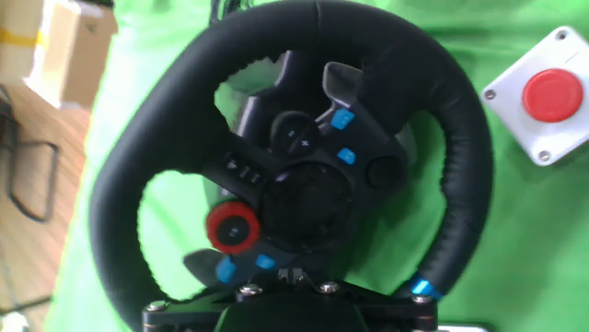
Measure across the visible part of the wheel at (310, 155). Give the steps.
Actual span ≈ 24.9 cm
Endpoints: (98, 178), (489, 136)
Span in the image = √((489 − 98)² + (178 − 136)²) = 393 px
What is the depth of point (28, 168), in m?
2.33
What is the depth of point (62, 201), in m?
2.17
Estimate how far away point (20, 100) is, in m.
2.32
